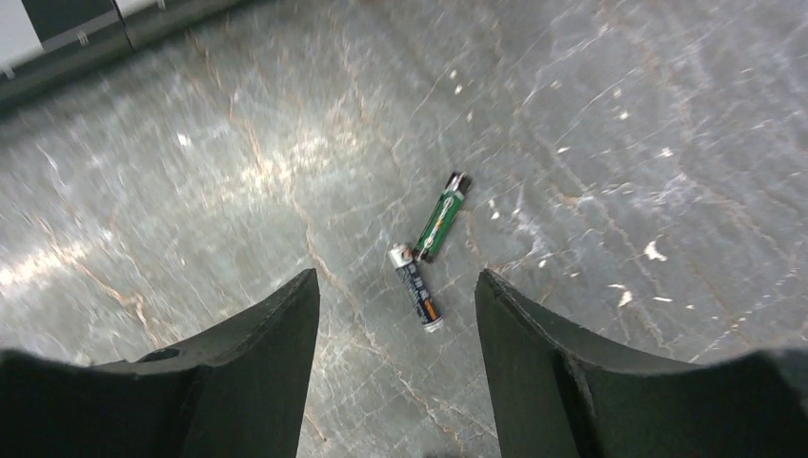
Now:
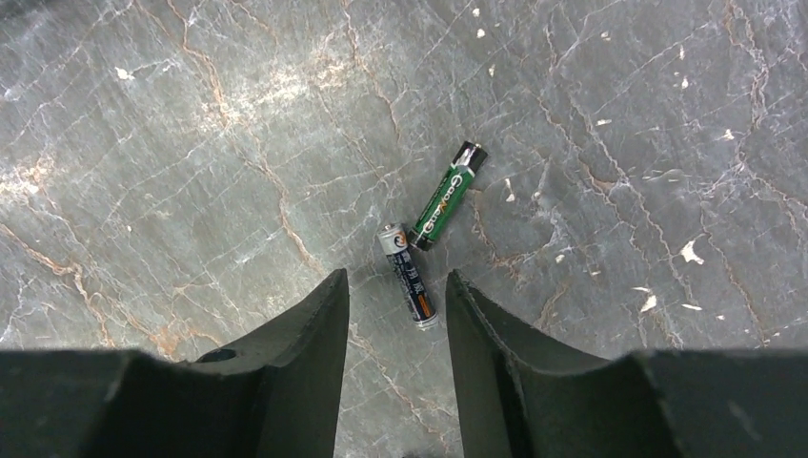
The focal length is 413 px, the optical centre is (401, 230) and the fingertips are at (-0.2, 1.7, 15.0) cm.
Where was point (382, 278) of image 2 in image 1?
[394, 290]
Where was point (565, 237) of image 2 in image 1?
[544, 245]
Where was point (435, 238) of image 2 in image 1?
[435, 252]
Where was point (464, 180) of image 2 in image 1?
[455, 202]
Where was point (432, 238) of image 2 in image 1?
[432, 251]
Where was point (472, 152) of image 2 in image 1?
[459, 178]
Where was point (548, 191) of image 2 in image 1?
[525, 208]
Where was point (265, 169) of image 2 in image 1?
[293, 205]
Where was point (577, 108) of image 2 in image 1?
[541, 140]
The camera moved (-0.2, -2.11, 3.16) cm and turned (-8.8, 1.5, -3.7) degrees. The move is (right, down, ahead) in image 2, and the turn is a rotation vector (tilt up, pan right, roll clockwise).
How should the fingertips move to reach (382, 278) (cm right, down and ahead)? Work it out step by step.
In image 1: (394, 290)
Lens distortion: small
With the camera's turn undone = (394, 290) rotated by (8.8, -1.5, 3.7) degrees = (382, 225)
Shift in y = 225 - 278 = -53 px
Pixels from centre = 225 - 230 = -5 px
Depth = (focal length * move down - pixels from centre * move ahead) / shift = (413 * (-2.11) - (-5) * 3.16) / (-53) = (-871.43 - (-15.8)) / (-53) = -855.63 / (-53) = 16.1 cm
Right of the camera = (x - centre x) * depth / focal length = (382 - 401) * 16.1 / 413 = -0.7 cm
Down from the camera = (y - centre y) * depth / focal length = (278 - 230) * 16.1 / 413 = 1.9 cm
Offset = (right, down, depth) - fingertips = (-0.7, 1.9, 16.1) - (-0.2, 1.7, 15.0) = (-0.5, 0.2, 1.1) cm
Between the fingers? maybe
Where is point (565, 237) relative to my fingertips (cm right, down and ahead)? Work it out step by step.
In image 1: (544, 245)
Lens distortion: small
With the camera's turn undone = (544, 245) rotated by (8.8, -1.5, 3.7) degrees = (533, 190)
Shift in y = 190 - 237 = -47 px
Pixels from centre = 190 - 230 = -40 px
Depth = (focal length * move down - pixels from centre * move ahead) / shift = (413 * (-2.11) - (-40) * 3.16) / (-47) = (-871.43 - (-126.4)) / (-47) = -745.03 / (-47) = 15.9 cm
Right of the camera = (x - centre x) * depth / focal length = (565 - 401) * 15.9 / 413 = 6.3 cm
Down from the camera = (y - centre y) * depth / focal length = (237 - 230) * 15.9 / 413 = 0.3 cm
Offset = (right, down, depth) - fingertips = (6.3, 0.3, 15.9) - (-0.2, 1.7, 15.0) = (6.5, -1.4, 0.9) cm
Between the fingers? no
